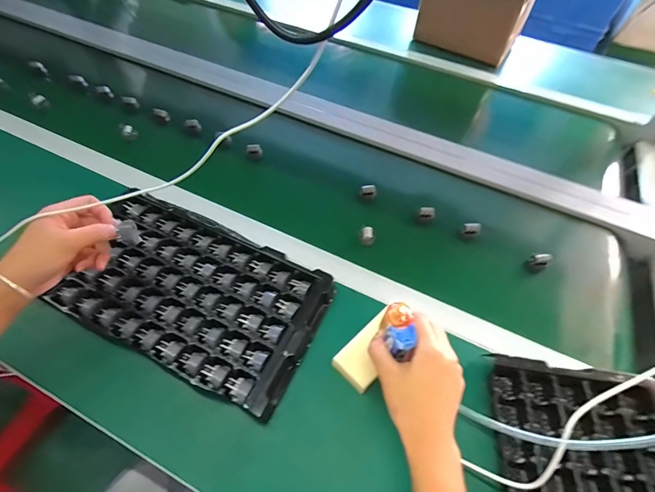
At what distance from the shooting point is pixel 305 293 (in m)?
0.490

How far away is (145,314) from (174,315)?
0.036 m

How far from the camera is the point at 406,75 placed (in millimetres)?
1102

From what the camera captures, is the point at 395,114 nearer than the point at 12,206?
No

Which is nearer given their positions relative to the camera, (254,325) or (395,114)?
(254,325)

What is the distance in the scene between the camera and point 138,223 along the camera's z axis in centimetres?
52.9

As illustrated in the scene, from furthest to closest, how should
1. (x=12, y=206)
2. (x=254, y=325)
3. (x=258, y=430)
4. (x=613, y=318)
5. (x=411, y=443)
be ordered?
(x=12, y=206), (x=613, y=318), (x=254, y=325), (x=258, y=430), (x=411, y=443)

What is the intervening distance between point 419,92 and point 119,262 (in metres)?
1.002

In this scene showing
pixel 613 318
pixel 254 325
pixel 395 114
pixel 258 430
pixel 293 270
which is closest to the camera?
pixel 258 430

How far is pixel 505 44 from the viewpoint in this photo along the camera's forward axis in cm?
93.1

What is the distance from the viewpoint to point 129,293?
0.470 m

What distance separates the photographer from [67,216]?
40.2cm

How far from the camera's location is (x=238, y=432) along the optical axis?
0.403 m

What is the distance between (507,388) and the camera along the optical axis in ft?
1.460

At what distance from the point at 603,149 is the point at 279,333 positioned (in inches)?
36.07

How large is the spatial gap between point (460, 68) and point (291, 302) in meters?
0.927

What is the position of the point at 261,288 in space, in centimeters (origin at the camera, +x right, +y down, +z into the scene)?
(-9.0, 5.7, 48.9)

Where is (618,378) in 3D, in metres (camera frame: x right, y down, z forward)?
(0.347, 0.158, 0.426)

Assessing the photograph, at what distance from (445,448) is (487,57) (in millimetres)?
1036

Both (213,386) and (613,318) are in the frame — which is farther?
(613,318)

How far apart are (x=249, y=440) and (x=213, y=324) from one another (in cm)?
14.2

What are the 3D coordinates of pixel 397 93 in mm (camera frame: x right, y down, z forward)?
(227, -493, 1161)

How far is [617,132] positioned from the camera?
0.852m
